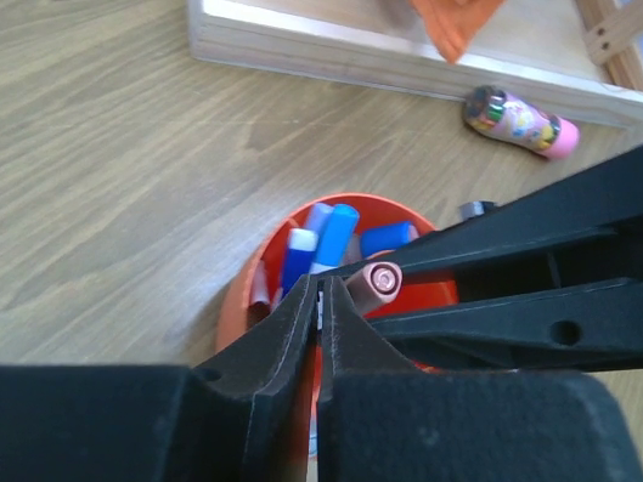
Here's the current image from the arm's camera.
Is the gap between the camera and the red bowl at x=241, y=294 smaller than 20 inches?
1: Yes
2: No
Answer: 1
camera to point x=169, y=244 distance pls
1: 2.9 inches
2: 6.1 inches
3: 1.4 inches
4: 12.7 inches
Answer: 4
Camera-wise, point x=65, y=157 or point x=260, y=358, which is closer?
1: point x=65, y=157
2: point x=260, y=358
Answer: 2
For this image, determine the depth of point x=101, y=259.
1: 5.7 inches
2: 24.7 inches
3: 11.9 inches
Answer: 3
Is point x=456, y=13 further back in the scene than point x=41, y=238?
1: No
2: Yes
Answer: 2
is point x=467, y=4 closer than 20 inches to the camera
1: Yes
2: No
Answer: 1
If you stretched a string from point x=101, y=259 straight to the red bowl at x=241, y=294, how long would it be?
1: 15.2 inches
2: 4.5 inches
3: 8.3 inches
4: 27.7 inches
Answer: 2
